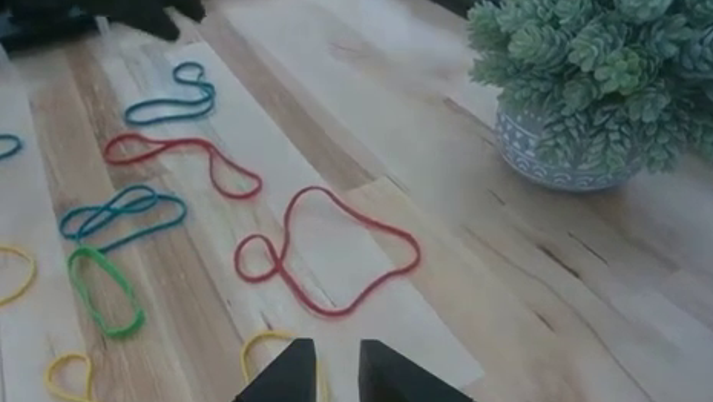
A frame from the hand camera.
the spiky green plant ball at (641,68) lateral position vs fingertips (m; use signs: + is right): 0.141
TCP to the spiky green plant ball at (641,68) along tool axis (m): 0.134
the spiky green plant ball at (641,68) up/down offset (gripper frame) (m; positive means up): 0.063
